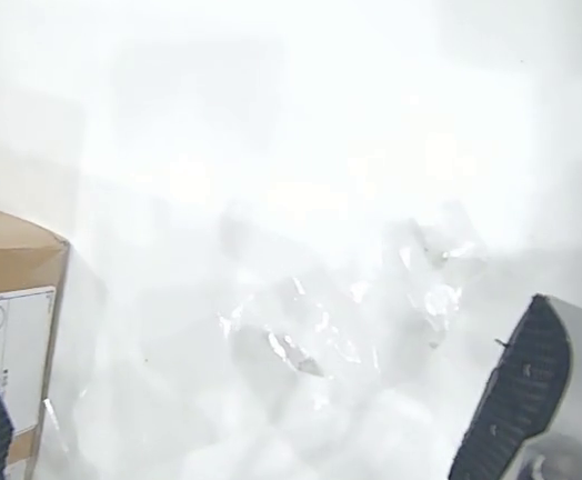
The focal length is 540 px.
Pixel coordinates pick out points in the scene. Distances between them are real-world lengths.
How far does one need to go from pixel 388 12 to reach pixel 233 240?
0.300 feet

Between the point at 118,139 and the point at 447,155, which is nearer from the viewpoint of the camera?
the point at 447,155

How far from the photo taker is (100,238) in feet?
0.75

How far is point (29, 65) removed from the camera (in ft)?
0.80

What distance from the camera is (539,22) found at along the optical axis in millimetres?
159

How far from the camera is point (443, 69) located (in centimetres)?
17.0

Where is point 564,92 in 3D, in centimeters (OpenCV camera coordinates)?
(7.5, -4.1, 15.6)

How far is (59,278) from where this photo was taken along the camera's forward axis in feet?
0.77

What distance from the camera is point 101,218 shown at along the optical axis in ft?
0.74

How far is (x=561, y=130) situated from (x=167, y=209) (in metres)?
0.14

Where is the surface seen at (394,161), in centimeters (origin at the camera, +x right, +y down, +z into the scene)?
(3.1, -2.5, 17.6)

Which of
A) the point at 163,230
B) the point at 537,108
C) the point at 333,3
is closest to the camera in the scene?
the point at 537,108

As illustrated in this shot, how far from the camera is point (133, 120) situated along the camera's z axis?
0.718 ft

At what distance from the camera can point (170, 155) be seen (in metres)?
0.21

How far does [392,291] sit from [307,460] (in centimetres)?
7.1

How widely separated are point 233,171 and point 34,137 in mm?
108

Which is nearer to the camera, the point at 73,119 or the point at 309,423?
the point at 309,423

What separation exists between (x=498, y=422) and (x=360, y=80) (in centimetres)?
12.5

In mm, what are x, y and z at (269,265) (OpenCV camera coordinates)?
(-10, 9, 194)

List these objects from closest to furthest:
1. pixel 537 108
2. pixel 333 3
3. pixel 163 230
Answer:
pixel 537 108 → pixel 333 3 → pixel 163 230

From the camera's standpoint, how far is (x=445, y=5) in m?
0.17

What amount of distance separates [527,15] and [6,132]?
22.3 centimetres

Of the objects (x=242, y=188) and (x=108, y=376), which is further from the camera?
(x=108, y=376)
